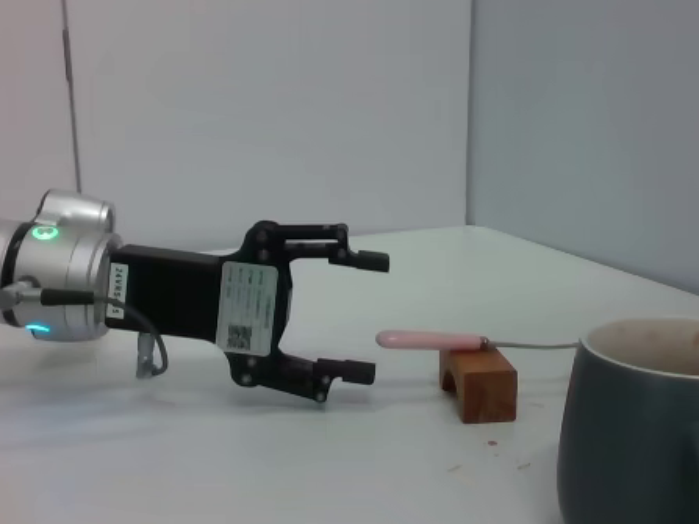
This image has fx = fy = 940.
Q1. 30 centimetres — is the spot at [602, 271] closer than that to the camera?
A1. no

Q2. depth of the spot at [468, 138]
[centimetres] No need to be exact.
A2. 102 centimetres

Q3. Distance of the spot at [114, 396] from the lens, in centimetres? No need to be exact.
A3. 56 centimetres

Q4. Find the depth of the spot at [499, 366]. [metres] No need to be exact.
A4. 0.51 metres

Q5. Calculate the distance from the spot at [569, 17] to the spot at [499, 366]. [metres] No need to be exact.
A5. 0.46 metres

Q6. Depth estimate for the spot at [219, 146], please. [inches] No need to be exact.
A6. 37 inches

